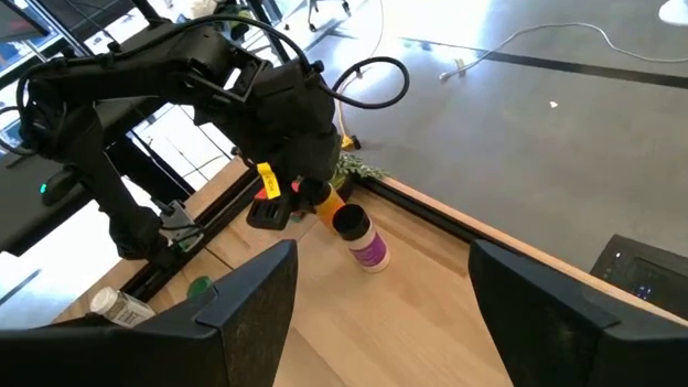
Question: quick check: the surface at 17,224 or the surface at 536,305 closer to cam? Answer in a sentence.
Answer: In the comparison between the surface at 17,224 and the surface at 536,305, the closer to the camera is the surface at 536,305.

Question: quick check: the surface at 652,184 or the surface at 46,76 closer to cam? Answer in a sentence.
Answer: In the comparison between the surface at 652,184 and the surface at 46,76, the closer to the camera is the surface at 46,76.

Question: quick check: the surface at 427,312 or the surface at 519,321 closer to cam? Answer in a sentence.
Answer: In the comparison between the surface at 427,312 and the surface at 519,321, the closer to the camera is the surface at 519,321.

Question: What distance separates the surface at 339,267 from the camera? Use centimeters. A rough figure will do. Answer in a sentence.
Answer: The photo places the surface at 339,267 at a depth of 55cm.

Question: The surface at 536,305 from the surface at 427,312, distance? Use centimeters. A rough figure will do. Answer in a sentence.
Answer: The real-world distance between the surface at 536,305 and the surface at 427,312 is approximately 41cm.

